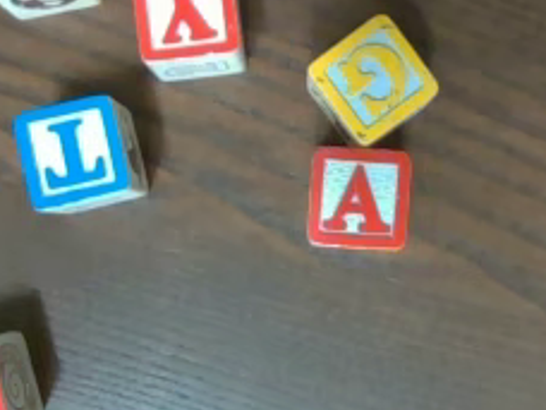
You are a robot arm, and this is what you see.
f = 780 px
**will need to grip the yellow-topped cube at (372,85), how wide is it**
about 32 millimeters

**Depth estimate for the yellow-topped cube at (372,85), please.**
about 237 millimeters

